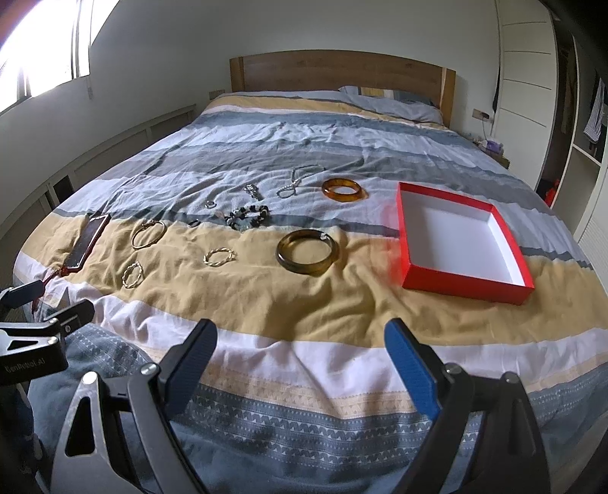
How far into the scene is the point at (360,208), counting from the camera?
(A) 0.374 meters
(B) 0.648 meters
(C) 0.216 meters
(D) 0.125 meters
(A) 0.374 meters
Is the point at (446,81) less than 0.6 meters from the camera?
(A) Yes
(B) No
(B) No
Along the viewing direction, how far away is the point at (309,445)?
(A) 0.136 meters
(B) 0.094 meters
(A) 0.136 meters
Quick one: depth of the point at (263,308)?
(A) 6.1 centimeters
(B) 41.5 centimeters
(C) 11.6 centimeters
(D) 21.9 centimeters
(D) 21.9 centimeters
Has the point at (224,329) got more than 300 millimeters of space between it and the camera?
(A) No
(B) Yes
(A) No
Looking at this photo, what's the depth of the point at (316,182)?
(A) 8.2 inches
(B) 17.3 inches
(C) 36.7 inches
(B) 17.3 inches
